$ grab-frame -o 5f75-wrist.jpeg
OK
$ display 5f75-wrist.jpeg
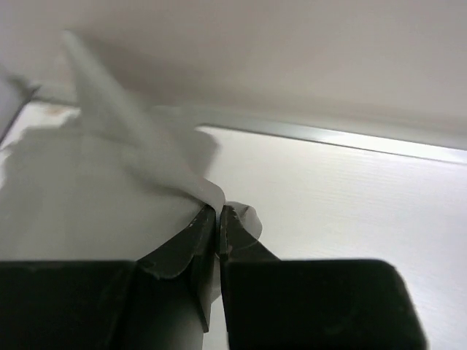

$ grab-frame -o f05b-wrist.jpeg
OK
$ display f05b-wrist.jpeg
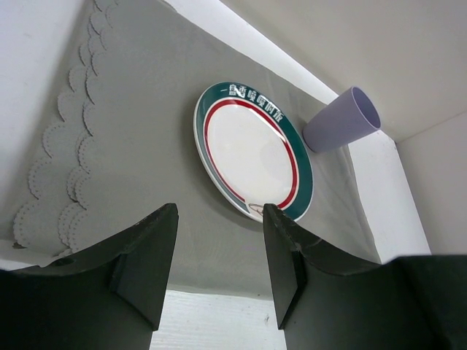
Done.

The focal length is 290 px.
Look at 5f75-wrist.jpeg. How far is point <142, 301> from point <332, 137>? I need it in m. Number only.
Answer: 0.358
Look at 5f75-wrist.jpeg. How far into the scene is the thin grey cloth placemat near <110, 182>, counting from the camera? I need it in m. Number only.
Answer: 0.345
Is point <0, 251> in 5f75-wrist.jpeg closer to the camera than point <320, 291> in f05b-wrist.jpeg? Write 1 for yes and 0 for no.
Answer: 0
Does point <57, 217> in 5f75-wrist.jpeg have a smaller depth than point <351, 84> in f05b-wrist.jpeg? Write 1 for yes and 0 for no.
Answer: 1
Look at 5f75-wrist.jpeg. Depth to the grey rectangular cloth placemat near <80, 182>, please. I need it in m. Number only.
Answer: 0.355
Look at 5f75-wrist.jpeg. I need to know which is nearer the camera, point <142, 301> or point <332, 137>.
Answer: point <142, 301>
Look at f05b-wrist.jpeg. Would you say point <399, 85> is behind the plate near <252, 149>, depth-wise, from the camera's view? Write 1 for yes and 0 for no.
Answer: 1
